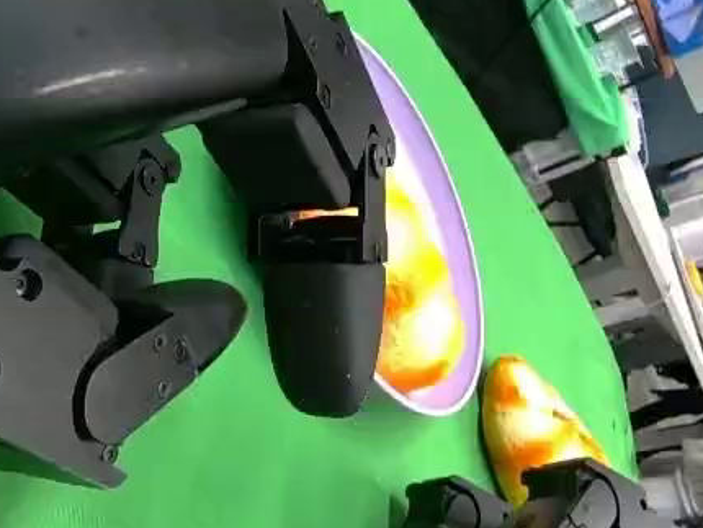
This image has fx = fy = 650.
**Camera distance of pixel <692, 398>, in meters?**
3.127 m, roughly.

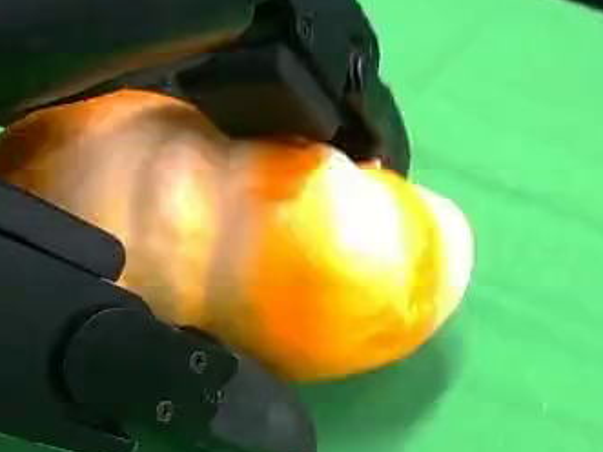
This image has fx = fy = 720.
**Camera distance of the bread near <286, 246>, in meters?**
0.126 m, roughly.

